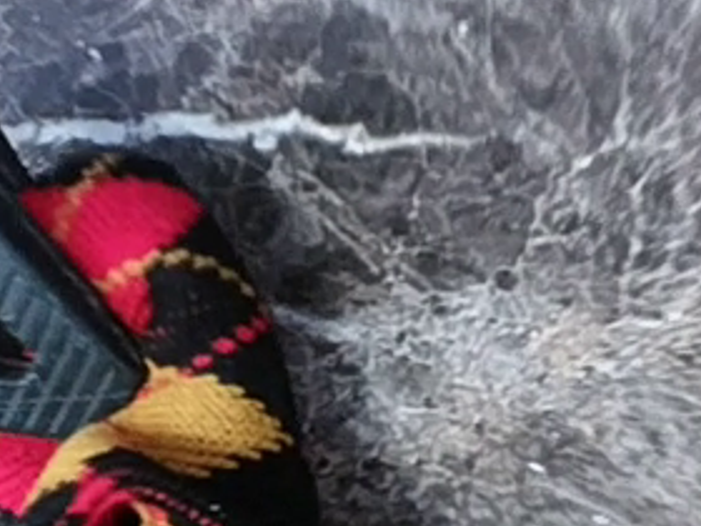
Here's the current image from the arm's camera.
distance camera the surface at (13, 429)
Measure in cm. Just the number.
11.9
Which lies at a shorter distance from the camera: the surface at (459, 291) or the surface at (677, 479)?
surface at (677, 479)
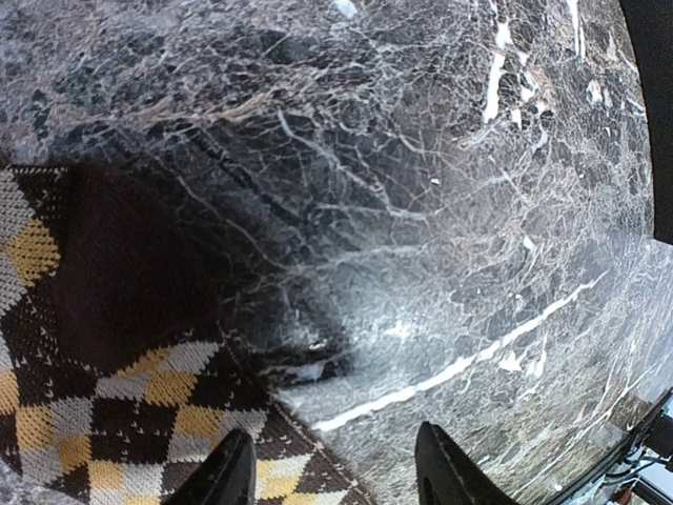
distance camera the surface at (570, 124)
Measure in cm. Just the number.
12.0
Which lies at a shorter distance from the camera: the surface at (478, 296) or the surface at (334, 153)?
surface at (334, 153)
